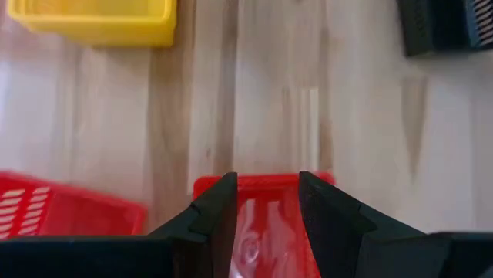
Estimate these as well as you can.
Q1. Tell me which way the yellow basket at pixel (100, 22) should move sideways to be centred in the frame.
A1. right

Q2. As seen in the frame, should the red basket at pixel (47, 208) be carried up or down to reach the yellow basket at pixel (100, 22)?
A2. up

Q3. is the claw on the left of the red basket at pixel (47, 208)?
A3. nope

